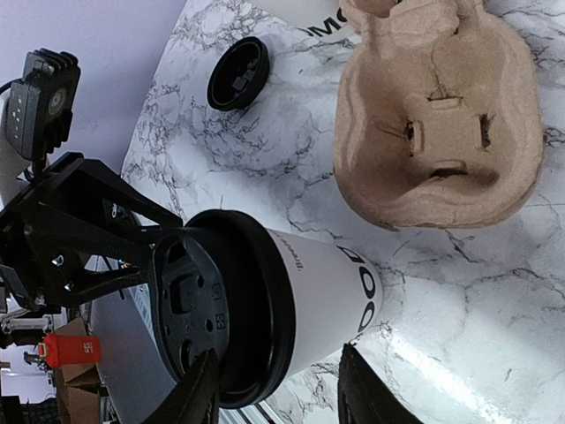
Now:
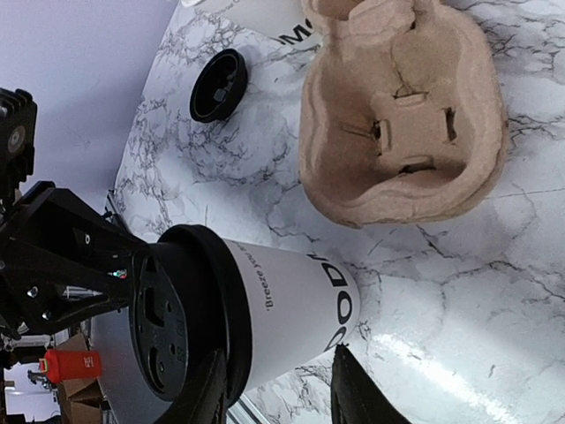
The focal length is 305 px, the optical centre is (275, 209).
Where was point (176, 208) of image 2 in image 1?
[188, 196]
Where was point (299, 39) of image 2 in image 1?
[328, 32]
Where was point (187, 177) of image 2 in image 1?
[201, 165]
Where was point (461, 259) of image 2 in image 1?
[485, 264]
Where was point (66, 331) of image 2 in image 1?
[65, 315]
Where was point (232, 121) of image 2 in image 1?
[252, 111]
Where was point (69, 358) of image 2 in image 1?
[68, 343]
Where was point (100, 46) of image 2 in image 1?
[112, 28]
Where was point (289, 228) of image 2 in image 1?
[311, 223]
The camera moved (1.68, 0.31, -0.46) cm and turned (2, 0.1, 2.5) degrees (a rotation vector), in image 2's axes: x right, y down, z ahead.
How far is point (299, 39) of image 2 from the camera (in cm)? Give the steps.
Match in image 1: (328, 32)
Lens distortion: too large to triangulate
Estimated depth ~ 22.7 cm
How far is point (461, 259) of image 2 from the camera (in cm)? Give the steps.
Match in image 1: (485, 264)
Lens distortion: too large to triangulate
Estimated depth ~ 14.2 cm
